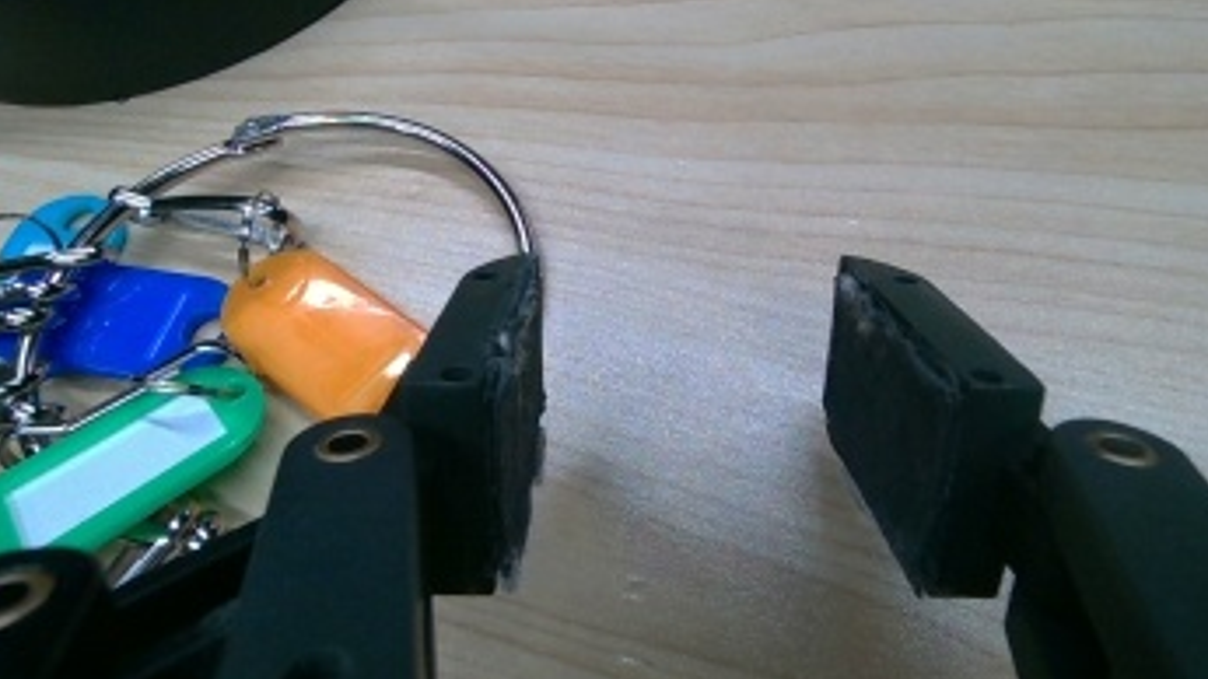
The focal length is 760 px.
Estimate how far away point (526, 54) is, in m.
0.168
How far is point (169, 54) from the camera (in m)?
0.168
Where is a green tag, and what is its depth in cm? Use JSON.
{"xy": [117, 470], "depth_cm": 11.1}
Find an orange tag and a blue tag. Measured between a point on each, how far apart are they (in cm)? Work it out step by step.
Orange tag: pixel (323, 337), depth ≈ 12.7 cm
Blue tag: pixel (134, 313), depth ≈ 13.5 cm
Offset across the image ≈ 3.7 cm
Depth offset = 13.5 − 12.7 = 0.8 cm
Straight-line distance = √(offset across the image² + depth offset²) = √(3.7² + 0.8²) = 3.8 cm
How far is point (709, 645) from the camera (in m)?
0.101
